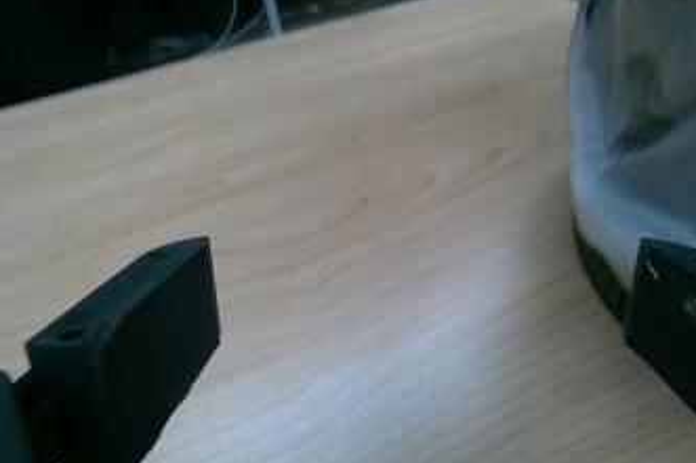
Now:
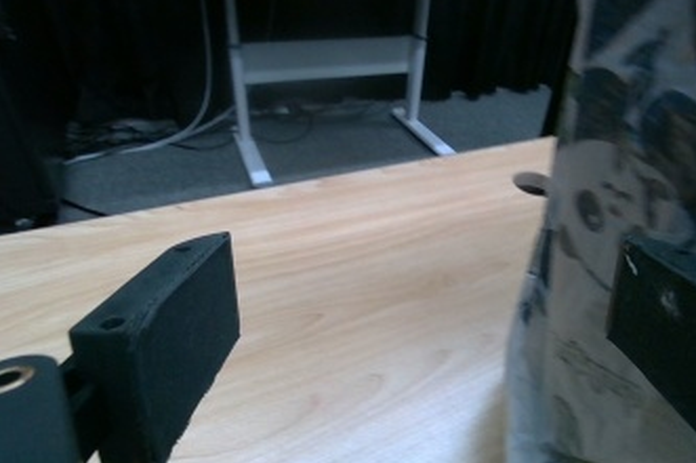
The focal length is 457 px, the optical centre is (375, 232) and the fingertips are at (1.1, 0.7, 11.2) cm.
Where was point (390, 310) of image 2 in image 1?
[436, 121]
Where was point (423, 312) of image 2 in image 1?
[472, 119]
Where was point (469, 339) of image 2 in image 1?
[525, 138]
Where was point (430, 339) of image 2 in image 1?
[480, 142]
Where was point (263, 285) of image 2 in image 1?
[302, 112]
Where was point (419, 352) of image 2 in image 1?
[469, 154]
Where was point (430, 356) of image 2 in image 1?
[482, 155]
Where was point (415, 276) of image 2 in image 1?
[462, 89]
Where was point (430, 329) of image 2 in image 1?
[480, 132]
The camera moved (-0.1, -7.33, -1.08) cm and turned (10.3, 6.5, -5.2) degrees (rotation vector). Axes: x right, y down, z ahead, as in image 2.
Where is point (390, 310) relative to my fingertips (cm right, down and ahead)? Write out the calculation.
In image 1: (436, 121)
Lens distortion: small
With the camera's turn undone = (436, 121) rotated by (-10.3, -6.5, 5.2) degrees = (389, 209)
Shift in y = 209 − 310 = -101 px
Pixels from centre = 209 − 232 = -23 px
Depth = (focal length × move down − pixels from centre × move ahead) ÷ shift = (457 × (-7.33) − (-23) × (-1.08)) ÷ (-101) = (-3349.81 − 24.84) ÷ (-101) = -3374.65 ÷ (-101) = 33.4 cm
Right of the camera = (x − centre x) × depth ÷ focal length = (390 − 375) × 33.4 ÷ 457 = 1.1 cm
Down from the camera = (y − centre y) × depth ÷ focal length = (310 − 232) × 33.4 ÷ 457 = 5.7 cm
From the fingertips = (right, down, depth) − fingertips = (1.1, 5.7, 33.4) − (1.1, 0.7, 11.2) = (0.0, 5.0, 22.2) cm
Is that point where the fingertips would close? no
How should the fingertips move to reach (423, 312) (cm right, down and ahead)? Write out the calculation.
In image 1: (472, 119)
Lens distortion: small
With the camera's turn undone = (472, 119) rotated by (-10.3, -6.5, 5.2) degrees = (423, 211)
Shift in y = 211 − 312 = -101 px
Pixels from centre = 211 − 232 = -21 px
Depth = (focal length × move down − pixels from centre × move ahead) ÷ shift = (457 × (-7.33) − (-21) × (-1.08)) ÷ (-101) = (-3349.81 − 22.68) ÷ (-101) = -3372.49 ÷ (-101) = 33.4 cm
Right of the camera = (x − centre x) × depth ÷ focal length = (423 − 375) × 33.4 ÷ 457 = 3.5 cm
Down from the camera = (y − centre y) × depth ÷ focal length = (312 − 232) × 33.4 ÷ 457 = 5.8 cm
From the fingertips = (right, down, depth) − fingertips = (3.5, 5.8, 33.4) − (1.1, 0.7, 11.2) = (2.4, 5.1, 22.2) cm
Is that point where the fingertips would close? no
